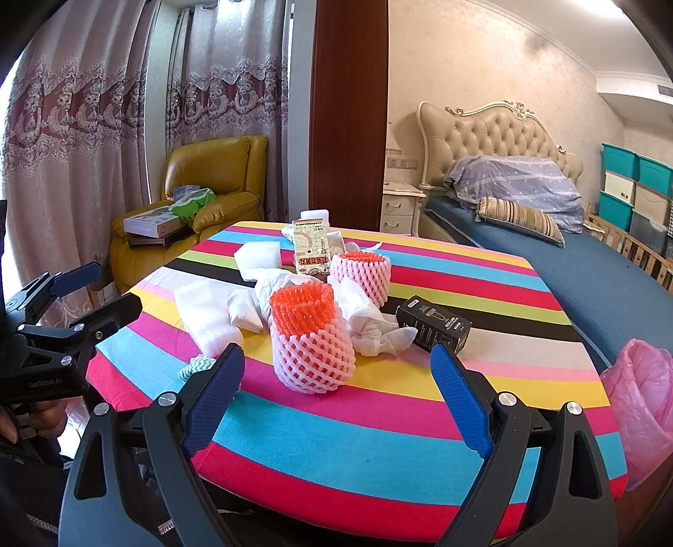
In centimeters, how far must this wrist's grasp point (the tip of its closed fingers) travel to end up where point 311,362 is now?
9.1

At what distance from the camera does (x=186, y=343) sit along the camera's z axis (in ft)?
0.914

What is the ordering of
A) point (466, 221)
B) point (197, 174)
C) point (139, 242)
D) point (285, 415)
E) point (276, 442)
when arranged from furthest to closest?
point (197, 174) → point (466, 221) → point (139, 242) → point (285, 415) → point (276, 442)

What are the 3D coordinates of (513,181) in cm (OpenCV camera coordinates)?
(119.2, -65.5, 139.0)

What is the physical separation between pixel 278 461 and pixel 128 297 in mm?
165

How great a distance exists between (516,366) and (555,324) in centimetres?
15.2

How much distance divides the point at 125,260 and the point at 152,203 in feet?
2.282

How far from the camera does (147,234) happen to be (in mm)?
1048

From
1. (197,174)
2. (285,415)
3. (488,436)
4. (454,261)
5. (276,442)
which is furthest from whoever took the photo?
(197,174)

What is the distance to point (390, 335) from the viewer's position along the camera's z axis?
26.9 centimetres

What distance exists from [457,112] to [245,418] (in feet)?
7.528

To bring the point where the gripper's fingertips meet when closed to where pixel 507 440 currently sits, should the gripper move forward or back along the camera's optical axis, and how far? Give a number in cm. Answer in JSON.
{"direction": "back", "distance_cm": 7.6}

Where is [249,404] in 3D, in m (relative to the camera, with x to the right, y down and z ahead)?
(-0.085, 0.119, 0.214)

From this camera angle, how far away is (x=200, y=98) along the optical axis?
1.493 meters

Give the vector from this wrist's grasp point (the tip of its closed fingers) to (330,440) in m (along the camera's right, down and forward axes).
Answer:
(-0.008, 0.099, 0.057)

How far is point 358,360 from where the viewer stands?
0.884 ft

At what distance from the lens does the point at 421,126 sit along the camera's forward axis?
1684 mm

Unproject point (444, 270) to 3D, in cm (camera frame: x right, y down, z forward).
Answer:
(19.7, -1.3, 45.4)

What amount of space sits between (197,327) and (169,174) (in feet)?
5.992

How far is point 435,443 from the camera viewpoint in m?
0.178

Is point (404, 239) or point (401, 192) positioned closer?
point (404, 239)

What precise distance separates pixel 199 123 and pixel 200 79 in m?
0.407

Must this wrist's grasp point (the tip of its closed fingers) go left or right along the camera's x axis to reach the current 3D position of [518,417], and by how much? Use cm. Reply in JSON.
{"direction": "right", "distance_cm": 5.8}

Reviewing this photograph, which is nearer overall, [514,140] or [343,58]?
[343,58]

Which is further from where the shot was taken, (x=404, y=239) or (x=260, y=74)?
(x=260, y=74)

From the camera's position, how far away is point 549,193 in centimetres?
133.0

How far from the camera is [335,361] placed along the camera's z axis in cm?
21.9
